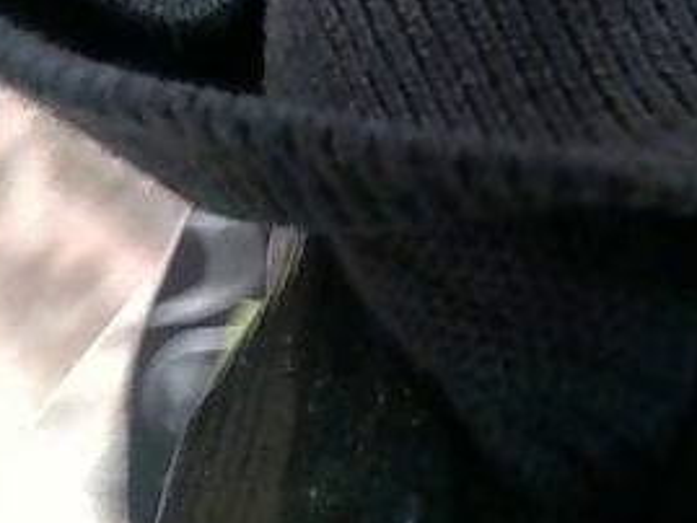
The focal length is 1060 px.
[request] Measure the straight-line distance from point (58, 495) to point (610, 306).
(1) 146.0 centimeters
(2) 94.2 centimeters
[reply] (2)
[request] For this image, determine the depth of point (47, 177).
(1) 465.4 centimeters
(2) 231.6 centimeters
(3) 115.2 centimeters
[reply] (3)
[request] Of the two, point (281, 24) and point (42, 436), which is closest to the camera?
(1) point (281, 24)
(2) point (42, 436)
[reply] (1)
